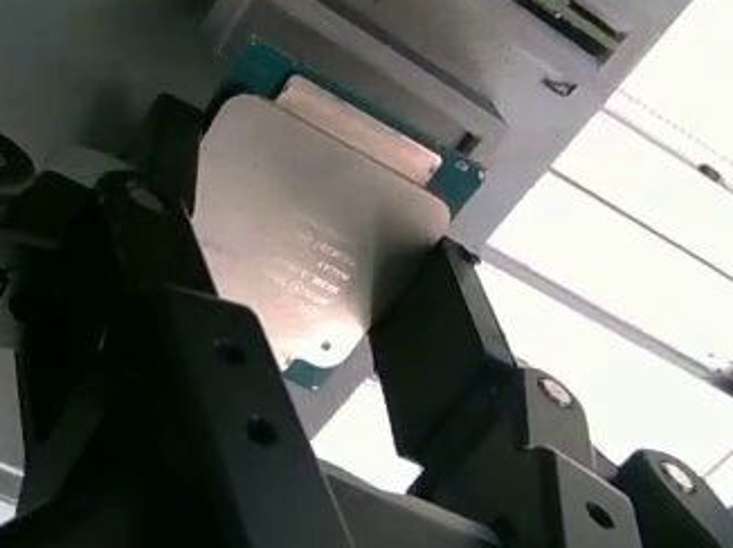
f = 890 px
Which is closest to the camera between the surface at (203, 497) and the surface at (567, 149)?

the surface at (203, 497)

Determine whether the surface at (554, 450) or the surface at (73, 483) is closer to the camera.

the surface at (73, 483)

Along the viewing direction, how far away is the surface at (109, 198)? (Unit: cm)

10.4 cm

